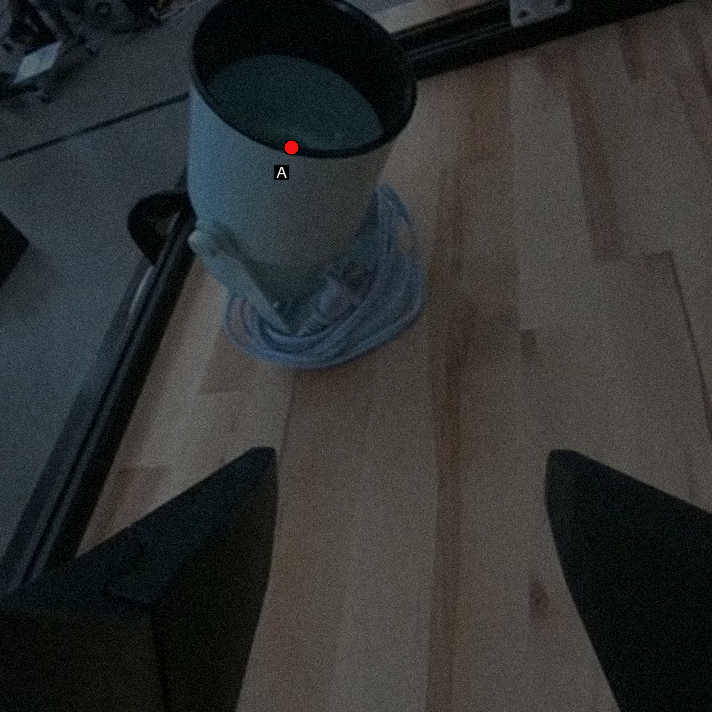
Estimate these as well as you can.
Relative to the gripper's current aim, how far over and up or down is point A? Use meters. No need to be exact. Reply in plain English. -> Depth aside, aligning with point A needs a move of 0.04 m to the left and 0.05 m up.
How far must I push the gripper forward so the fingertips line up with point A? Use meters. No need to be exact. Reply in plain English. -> For the fingertips to be even with point A, the arm must advance 0.21 m.
